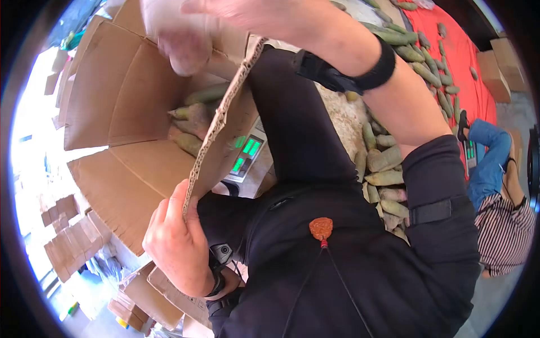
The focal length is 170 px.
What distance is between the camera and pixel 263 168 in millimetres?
722

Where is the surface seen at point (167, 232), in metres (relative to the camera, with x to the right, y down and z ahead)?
(-0.100, 0.061, 0.139)

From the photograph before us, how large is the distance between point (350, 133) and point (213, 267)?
2.323ft

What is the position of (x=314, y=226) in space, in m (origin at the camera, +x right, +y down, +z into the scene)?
(0.064, 0.083, 0.236)

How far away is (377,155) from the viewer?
23.88 inches

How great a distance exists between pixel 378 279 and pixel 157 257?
0.755 feet

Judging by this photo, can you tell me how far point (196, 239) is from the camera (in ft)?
0.55

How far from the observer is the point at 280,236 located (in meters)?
0.28

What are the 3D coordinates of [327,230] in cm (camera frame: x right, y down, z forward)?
(7.9, 8.7, 22.3)

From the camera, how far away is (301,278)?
17.2 cm

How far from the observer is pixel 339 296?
12.7cm

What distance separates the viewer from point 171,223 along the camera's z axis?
14.6 cm

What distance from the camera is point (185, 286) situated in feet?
0.49

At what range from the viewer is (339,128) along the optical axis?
684 millimetres
